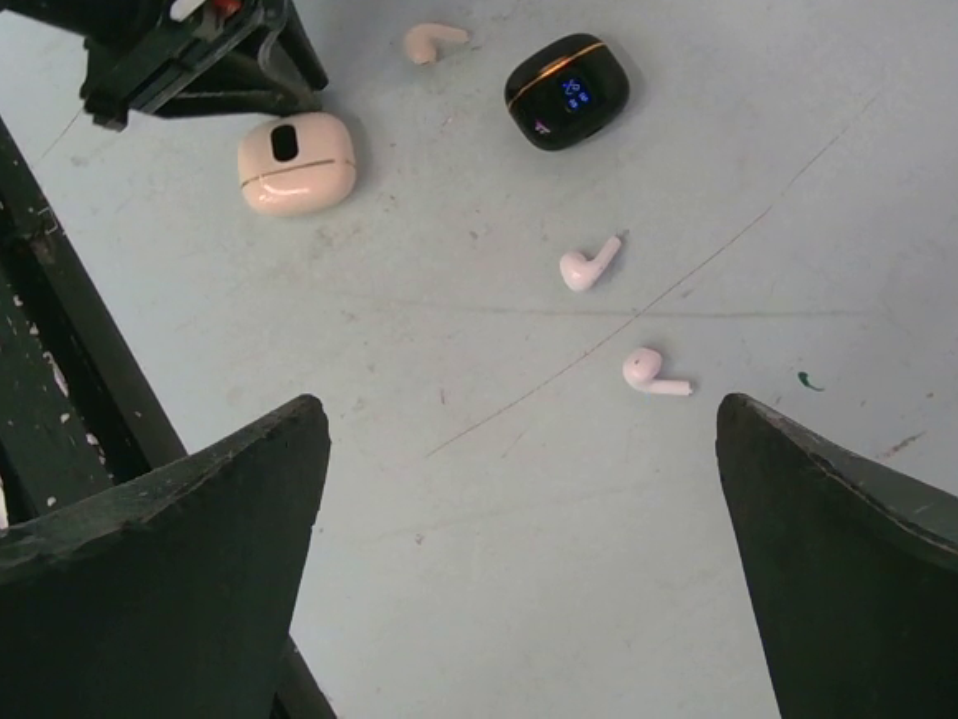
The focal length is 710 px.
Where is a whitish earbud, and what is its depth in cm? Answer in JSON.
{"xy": [644, 362], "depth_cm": 30.7}
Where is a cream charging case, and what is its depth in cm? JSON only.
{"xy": [298, 149], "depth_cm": 32.4}
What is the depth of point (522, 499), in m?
0.312
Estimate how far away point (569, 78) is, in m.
0.314
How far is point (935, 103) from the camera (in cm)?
32.2
